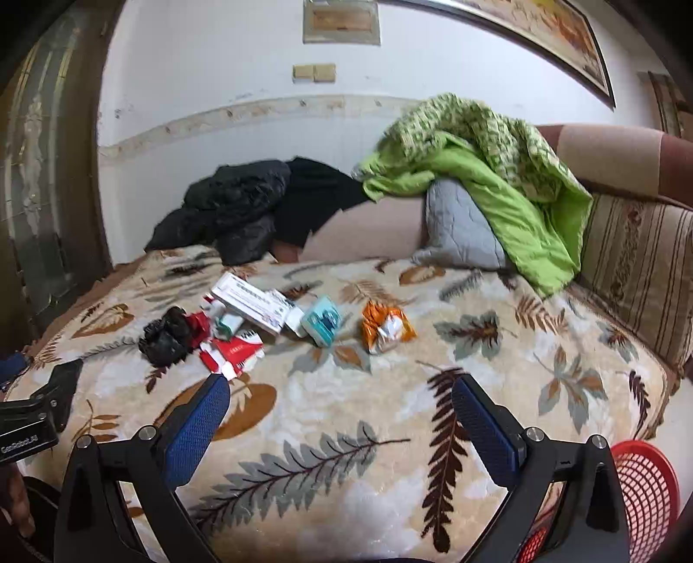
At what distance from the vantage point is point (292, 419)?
24.8cm

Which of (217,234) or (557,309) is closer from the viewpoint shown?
(557,309)

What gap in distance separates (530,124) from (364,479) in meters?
1.041

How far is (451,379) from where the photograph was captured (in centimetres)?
29.8

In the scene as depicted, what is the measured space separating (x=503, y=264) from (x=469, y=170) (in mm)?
295

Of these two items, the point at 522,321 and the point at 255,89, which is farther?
the point at 255,89

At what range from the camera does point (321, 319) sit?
377 mm

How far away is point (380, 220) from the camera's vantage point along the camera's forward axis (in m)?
0.768

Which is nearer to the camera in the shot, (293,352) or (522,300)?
(293,352)

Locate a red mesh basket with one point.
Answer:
(646, 490)

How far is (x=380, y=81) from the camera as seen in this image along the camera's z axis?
804 mm

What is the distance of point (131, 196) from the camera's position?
868mm

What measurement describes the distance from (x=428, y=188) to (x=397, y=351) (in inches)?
24.31

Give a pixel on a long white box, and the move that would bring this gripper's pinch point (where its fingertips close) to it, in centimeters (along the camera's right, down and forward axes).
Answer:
[256,303], offset (-12.2, -3.0, 23.3)

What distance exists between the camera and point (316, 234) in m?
0.759

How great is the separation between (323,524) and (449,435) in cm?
14.5

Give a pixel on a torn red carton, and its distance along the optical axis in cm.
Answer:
(231,353), 32.4 cm

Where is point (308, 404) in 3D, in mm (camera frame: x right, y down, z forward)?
(-36, 113, 270)

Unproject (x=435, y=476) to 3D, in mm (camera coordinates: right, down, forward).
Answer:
(83, 156, 186)

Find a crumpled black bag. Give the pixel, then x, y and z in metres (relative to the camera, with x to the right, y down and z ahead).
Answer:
(167, 335), at (-0.240, 0.050, 0.308)

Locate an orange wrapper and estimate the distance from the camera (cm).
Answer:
(386,328), 34.6 cm

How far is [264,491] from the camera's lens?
0.568 feet
